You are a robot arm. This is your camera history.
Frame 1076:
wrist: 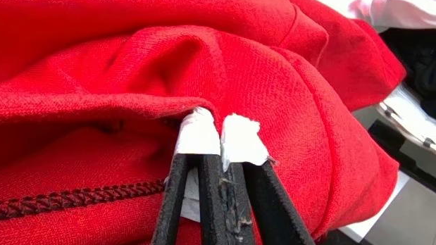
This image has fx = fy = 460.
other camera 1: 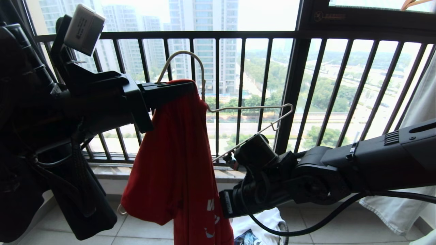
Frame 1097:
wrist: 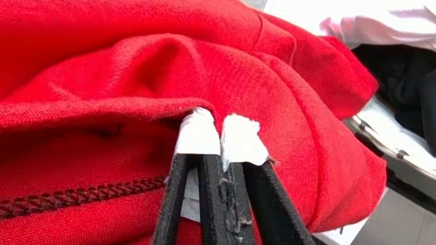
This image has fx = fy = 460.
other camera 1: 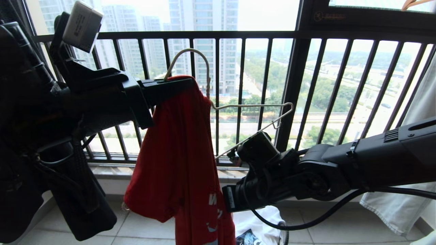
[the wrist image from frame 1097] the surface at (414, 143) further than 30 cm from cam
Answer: yes
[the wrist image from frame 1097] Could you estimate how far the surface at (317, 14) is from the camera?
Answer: 45.5 cm
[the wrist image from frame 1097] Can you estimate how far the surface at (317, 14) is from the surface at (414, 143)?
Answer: 15.9 cm
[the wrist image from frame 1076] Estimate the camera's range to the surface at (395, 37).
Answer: 48.4 cm
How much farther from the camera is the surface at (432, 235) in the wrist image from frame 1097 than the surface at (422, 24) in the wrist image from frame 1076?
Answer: 8.4 cm
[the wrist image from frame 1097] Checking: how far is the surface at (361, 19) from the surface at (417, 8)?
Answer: 4.8 cm
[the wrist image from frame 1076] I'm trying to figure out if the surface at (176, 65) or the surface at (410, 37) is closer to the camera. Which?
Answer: the surface at (176, 65)
